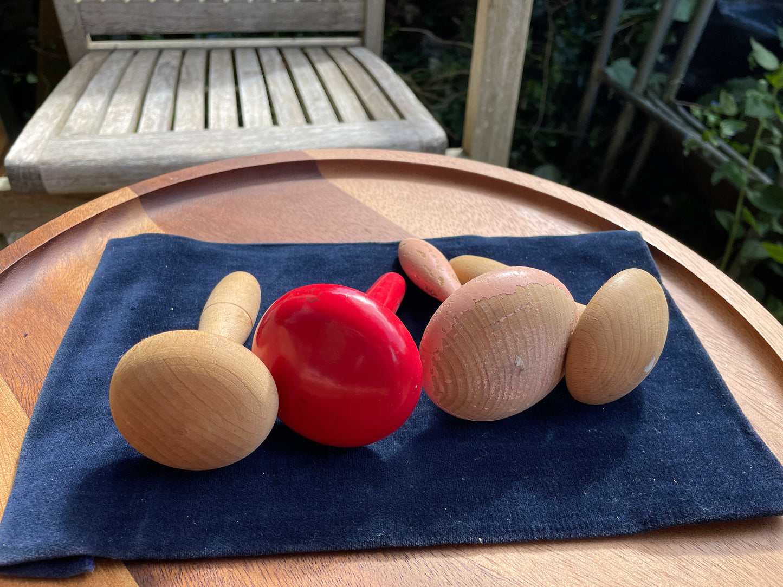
(1) I'd like to know the distance between the wooden darning mushroom @ x=606, y=332 and the chair seat @ x=212, y=112. Use mm. Just the number.
Solution: 540
(2) How far does the camera sit from the wooden darning mushroom @ x=606, y=332 (mm)? Just the number.
Solution: 367
(3) Check whether the red plastic darning mushroom @ x=341, y=361 lies at a greater depth than the chair slat @ x=200, y=147. Reply YES or NO.
Solution: NO
(4) How far apart are pixel x=194, y=288 and the chair slat @ x=200, y=147 in real space, point to point (mm)? Just the number.
Solution: 280
